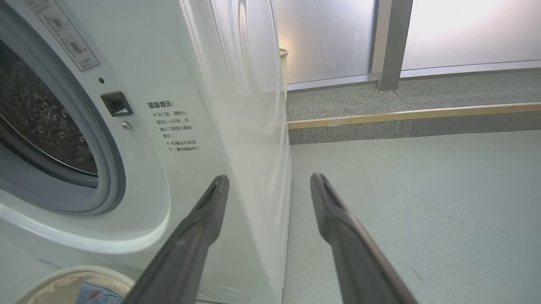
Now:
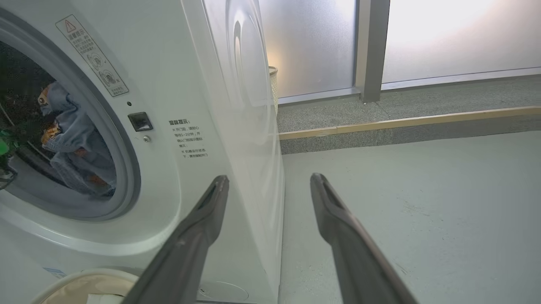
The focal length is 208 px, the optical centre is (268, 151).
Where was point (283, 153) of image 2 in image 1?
[291, 143]
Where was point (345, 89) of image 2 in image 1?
[360, 76]
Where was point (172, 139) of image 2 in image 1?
[153, 128]
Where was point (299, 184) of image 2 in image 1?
[307, 177]
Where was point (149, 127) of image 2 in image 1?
[128, 111]
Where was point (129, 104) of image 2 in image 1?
[101, 80]
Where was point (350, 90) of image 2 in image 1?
[365, 77]
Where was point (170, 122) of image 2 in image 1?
[150, 105]
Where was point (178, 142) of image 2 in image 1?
[161, 132]
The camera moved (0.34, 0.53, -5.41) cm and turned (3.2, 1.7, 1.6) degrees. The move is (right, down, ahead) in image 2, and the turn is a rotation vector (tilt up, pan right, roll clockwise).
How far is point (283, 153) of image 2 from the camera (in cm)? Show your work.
Same point in image 1: (291, 143)
Lens distortion: small
Without the rotation = (291, 143) rotated by (-3.2, -1.7, -1.6) degrees = (285, 154)
Shift in x = 285 − 283 = 2 px, too small to triangulate
Depth ≈ 97.2 cm
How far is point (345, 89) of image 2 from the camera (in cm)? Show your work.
Same point in image 1: (360, 76)
Lens distortion: small
Without the rotation = (360, 76) rotated by (-3.2, -1.7, -1.6) degrees = (349, 87)
Shift in x = 349 − 345 = 4 px, too small to triangulate
Depth ≈ 112.2 cm
